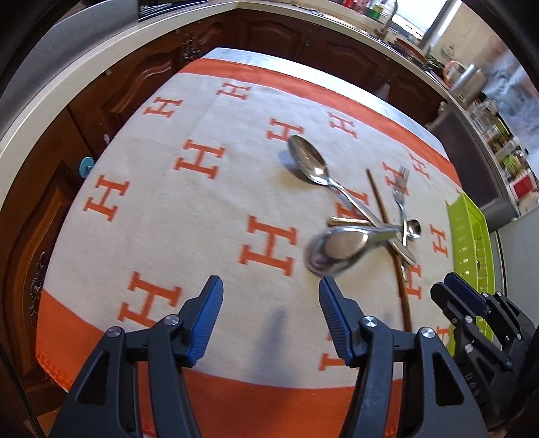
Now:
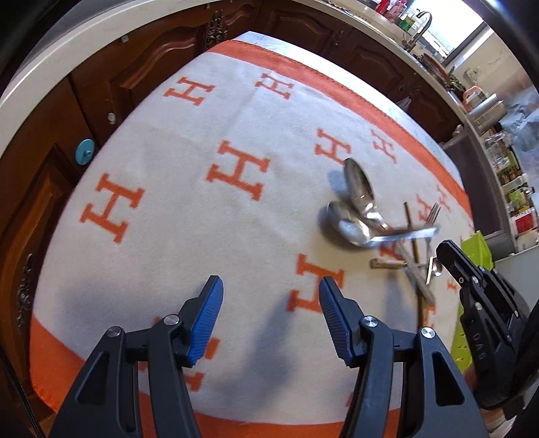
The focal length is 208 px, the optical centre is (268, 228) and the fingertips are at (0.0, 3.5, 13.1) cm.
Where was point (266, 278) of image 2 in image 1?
[220, 235]
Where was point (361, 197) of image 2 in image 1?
[310, 166]
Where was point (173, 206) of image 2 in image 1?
[149, 190]
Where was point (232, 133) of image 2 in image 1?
[195, 133]
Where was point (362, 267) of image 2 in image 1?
[318, 225]
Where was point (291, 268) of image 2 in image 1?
[242, 227]
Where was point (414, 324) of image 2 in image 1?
[393, 284]
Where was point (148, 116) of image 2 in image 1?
[130, 131]
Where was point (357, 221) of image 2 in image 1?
[309, 187]
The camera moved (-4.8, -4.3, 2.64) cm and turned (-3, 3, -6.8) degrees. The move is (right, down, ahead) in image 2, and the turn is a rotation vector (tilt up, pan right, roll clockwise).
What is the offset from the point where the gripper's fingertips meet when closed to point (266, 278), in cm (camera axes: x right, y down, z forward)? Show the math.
In image 1: (220, 235)
Lens distortion: small
Corrected for the turn = (220, 235) rotated by (3, -3, 6.8) degrees = (209, 218)
Shift in y = 218 - 278 = -60 px
Pixels from centre = 218 - 228 = -10 px
Depth = (focal length * move down - pixels from centre * move ahead) / shift = (208 * (-4.3) - (-10) * 2.64) / (-60) = (-894.4 - (-26.4)) / (-60) = -868 / (-60) = 14.5 cm
Right of the camera = (x - centre x) * depth / focal length = (266 - 268) * 14.5 / 208 = -0.1 cm
Down from the camera = (y - centre y) * depth / focal length = (278 - 228) * 14.5 / 208 = 3.5 cm
From the fingertips = (right, down, depth) - fingertips = (-0.1, 3.5, 14.5) - (0.0, 3.5, 13.1) = (-0.1, 0.0, 1.4) cm
Is that point where the fingertips would close? maybe
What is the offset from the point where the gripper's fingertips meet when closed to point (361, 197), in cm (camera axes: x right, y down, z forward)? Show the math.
In image 1: (310, 166)
Lens distortion: too large to triangulate
Estimated depth ≈ 18.0 cm
Right of the camera ≈ 8.8 cm
Down from the camera ≈ -2.9 cm
From the fingertips = (right, down, depth) - fingertips = (8.8, -2.9, 18.0) - (0.0, 3.5, 13.1) = (8.8, -6.4, 4.9) cm
Is that point where the fingertips would close? no
